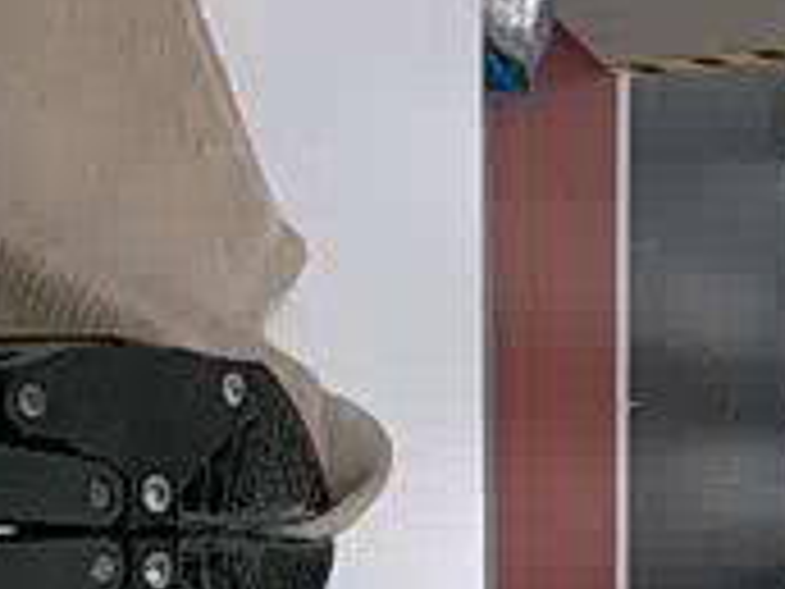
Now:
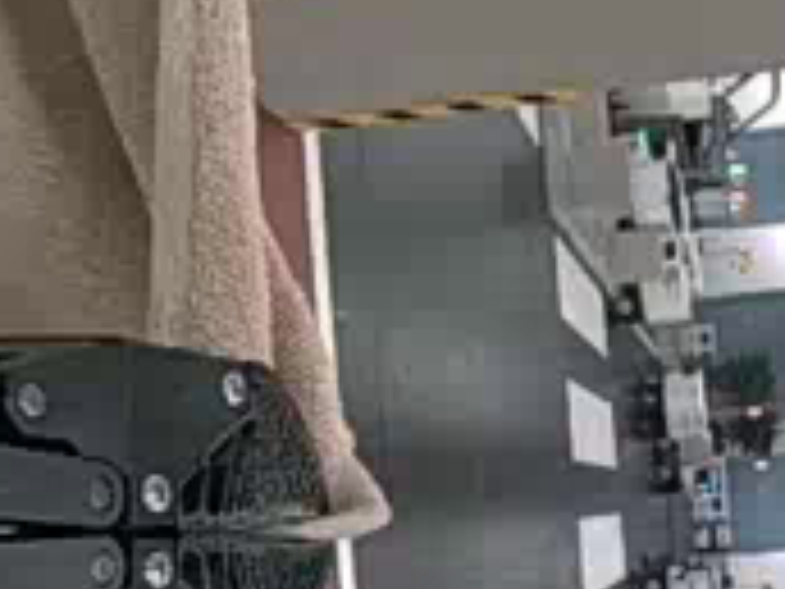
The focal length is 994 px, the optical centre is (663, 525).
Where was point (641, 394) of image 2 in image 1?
out of view
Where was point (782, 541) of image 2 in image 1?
out of view
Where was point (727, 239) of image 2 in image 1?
out of view
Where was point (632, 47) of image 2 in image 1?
out of view
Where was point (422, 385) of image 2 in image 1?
[690, 314]
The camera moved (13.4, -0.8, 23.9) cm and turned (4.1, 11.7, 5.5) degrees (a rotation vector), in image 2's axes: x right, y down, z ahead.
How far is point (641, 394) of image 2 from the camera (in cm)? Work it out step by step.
Same point in image 1: out of view, so can't triangulate
Depth ≈ 1027.5 cm
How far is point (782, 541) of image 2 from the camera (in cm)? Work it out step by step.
Same point in image 1: out of view, so can't triangulate
Depth ≈ 1109.0 cm
